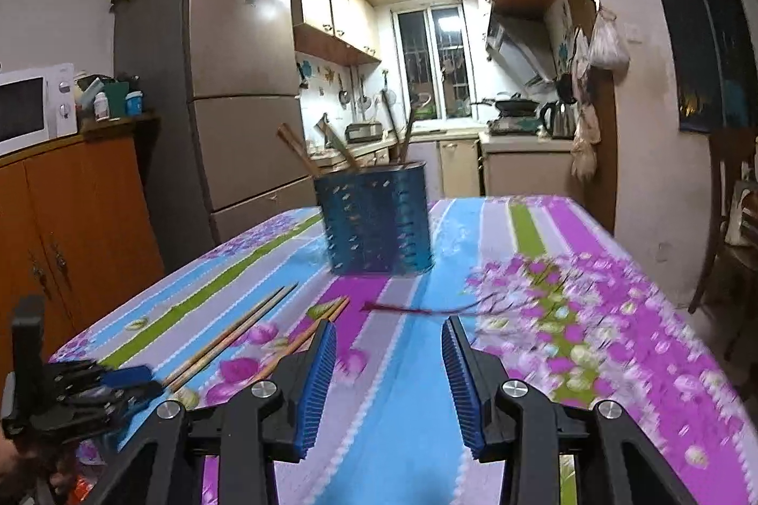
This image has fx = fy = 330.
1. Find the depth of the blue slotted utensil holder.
About 0.40 m
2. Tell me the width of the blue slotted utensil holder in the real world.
About 0.13 m
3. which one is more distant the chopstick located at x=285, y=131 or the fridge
The fridge
